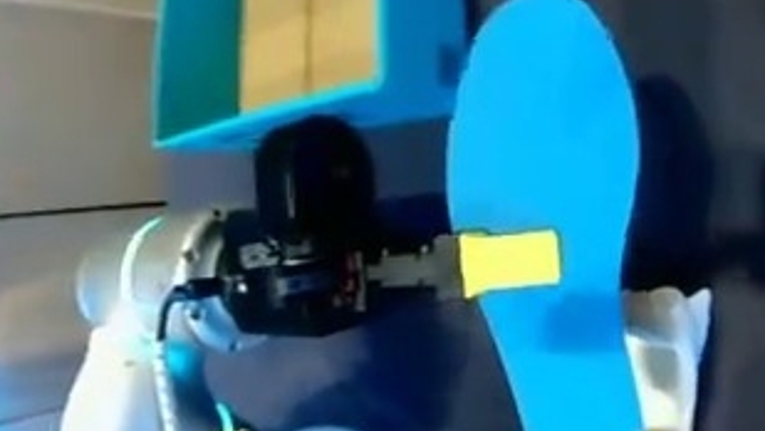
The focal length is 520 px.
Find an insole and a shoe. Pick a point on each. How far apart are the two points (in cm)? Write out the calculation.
Insole: pixel (545, 211), depth: about 21.9 cm
Shoe: pixel (657, 365), depth: about 36.4 cm
Difference across the image: about 15.5 cm
Depth difference = 36.4 - 21.9 = 14.5 cm
Total distance = sqrt(difference across the image^2 + depth difference^2) = sqrt(15.5^2 + 14.5^2) = 21.2 cm
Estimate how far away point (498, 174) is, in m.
0.229
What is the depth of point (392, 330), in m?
0.580
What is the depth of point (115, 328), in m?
0.314
